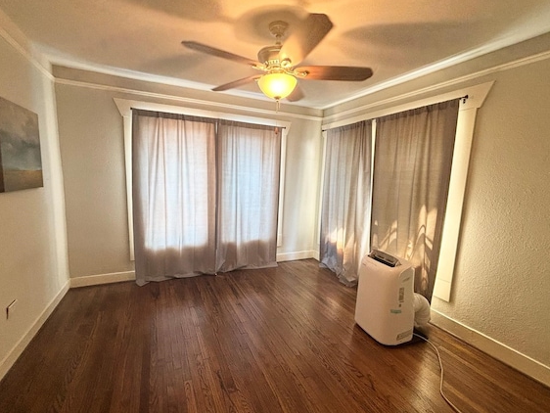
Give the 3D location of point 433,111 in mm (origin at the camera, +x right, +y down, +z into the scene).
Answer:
(1490, -900, 2448)

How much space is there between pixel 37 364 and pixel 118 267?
1.38 m

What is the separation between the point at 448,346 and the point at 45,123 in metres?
4.17

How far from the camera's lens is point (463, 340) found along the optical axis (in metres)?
2.28

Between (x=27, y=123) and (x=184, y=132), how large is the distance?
1.44 meters

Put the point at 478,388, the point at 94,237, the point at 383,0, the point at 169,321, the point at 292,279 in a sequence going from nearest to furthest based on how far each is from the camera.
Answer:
1. the point at 383,0
2. the point at 478,388
3. the point at 169,321
4. the point at 94,237
5. the point at 292,279

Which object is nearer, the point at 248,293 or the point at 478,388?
the point at 478,388

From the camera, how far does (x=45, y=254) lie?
227 cm

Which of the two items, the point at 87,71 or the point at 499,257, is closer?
the point at 499,257

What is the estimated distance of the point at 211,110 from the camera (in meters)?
3.29

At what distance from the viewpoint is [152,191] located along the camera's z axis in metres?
3.03

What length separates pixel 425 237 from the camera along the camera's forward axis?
8.16ft

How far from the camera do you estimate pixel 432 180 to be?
8.01 feet

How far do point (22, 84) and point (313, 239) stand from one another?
12.7 feet

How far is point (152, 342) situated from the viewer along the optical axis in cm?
206

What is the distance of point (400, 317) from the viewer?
215 centimetres

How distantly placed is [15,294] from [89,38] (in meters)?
2.04

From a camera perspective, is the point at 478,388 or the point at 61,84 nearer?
the point at 478,388

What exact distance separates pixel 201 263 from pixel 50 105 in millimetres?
2369

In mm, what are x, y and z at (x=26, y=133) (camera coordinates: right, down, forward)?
(-1951, -570, 1931)

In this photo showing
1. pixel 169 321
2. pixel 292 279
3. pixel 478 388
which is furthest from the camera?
pixel 292 279

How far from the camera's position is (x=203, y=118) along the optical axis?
126 inches

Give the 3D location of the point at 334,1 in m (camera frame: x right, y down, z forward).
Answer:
(0.35, -1.21, 1.52)
